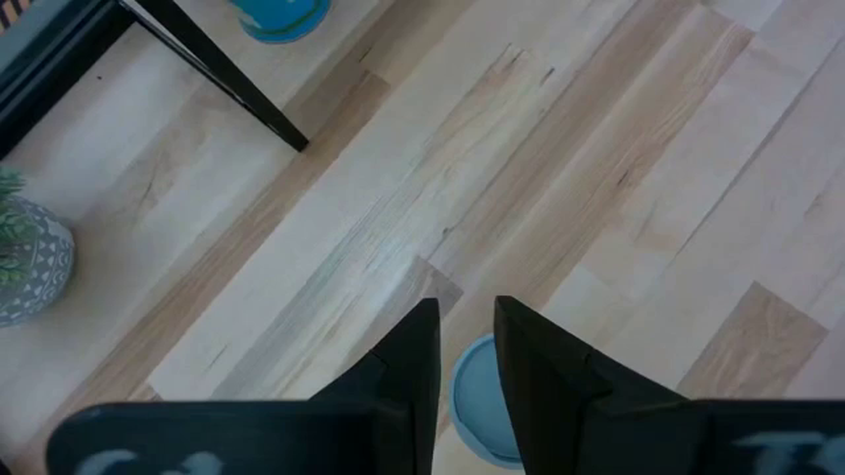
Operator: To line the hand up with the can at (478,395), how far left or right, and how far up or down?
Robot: 1.6 cm to the right, 9.0 cm down
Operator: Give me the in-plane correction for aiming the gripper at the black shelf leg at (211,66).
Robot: 11.7 cm to the left, 6.5 cm up
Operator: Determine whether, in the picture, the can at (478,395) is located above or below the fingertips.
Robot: below
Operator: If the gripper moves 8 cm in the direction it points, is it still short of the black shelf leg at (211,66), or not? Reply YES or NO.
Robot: YES
